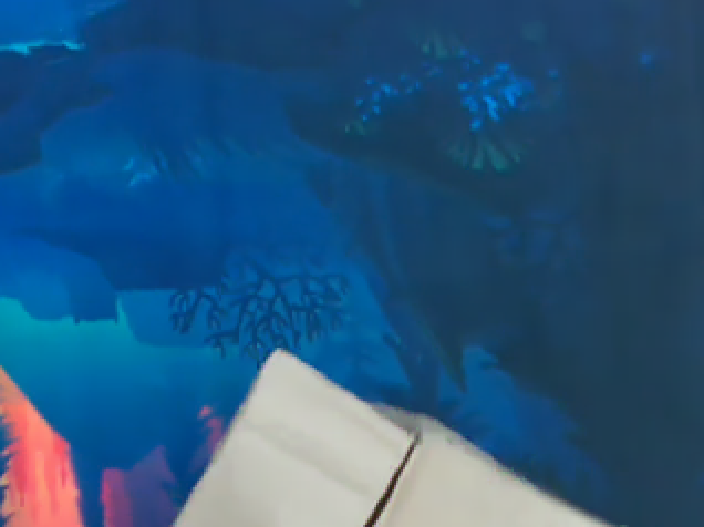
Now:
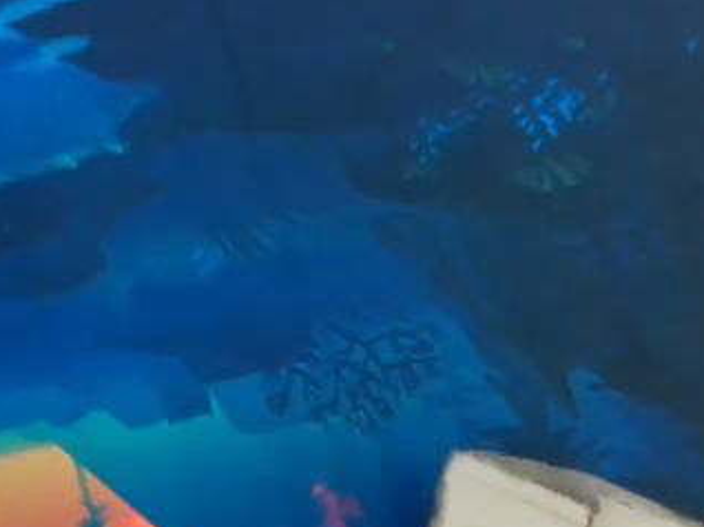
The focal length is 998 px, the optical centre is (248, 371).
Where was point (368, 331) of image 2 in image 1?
[282, 270]
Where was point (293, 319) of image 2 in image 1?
[212, 245]
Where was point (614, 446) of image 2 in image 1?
[495, 424]
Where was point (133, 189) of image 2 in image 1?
[82, 90]
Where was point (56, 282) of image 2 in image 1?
out of view
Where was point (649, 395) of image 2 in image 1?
[538, 382]
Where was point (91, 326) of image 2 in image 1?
[17, 214]
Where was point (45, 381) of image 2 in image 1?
out of view
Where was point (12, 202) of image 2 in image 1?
out of view
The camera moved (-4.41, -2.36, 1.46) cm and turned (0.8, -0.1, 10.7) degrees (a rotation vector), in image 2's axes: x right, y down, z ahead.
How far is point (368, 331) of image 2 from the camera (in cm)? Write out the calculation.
Match in image 1: (282, 270)
Lens distortion: small
Without the rotation = (282, 270) rotated by (-0.8, 0.1, -10.7) degrees = (266, 279)
Parallax in x = 266 - 368 = -102 px
Pixels from centre = 266 - 248 = 18 px
Depth = (focal length × move right - pixels from centre × move ahead) / parallax = (998 × (-4.41) - 18 × 1.46) / (-102) = (-4401.18 - 26.28) / (-102) = -4427.46 / (-102) = 43.4 cm
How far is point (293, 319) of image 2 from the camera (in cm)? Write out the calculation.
Match in image 1: (212, 245)
Lens distortion: small
Without the rotation = (212, 245) rotated by (-0.8, 0.1, -10.7) degrees = (192, 268)
Parallax in x = 192 - 293 = -101 px
Pixels from centre = 192 - 248 = -56 px
Depth = (focal length × move right - pixels from centre × move ahead) / parallax = (998 × (-4.41) - (-56) × 1.46) / (-101) = (-4401.18 - (-81.76)) / (-101) = -4319.42 / (-101) = 42.8 cm
